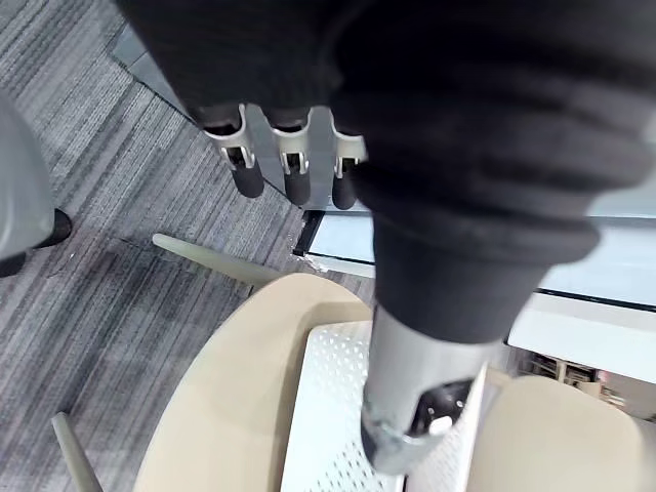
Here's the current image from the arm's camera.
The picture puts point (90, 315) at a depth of 56.6cm.
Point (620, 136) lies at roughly 5.5cm from the camera.
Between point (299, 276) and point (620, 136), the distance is 32.9cm.
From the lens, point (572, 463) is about 43.6cm away.
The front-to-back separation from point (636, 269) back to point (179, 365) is 24.3cm.
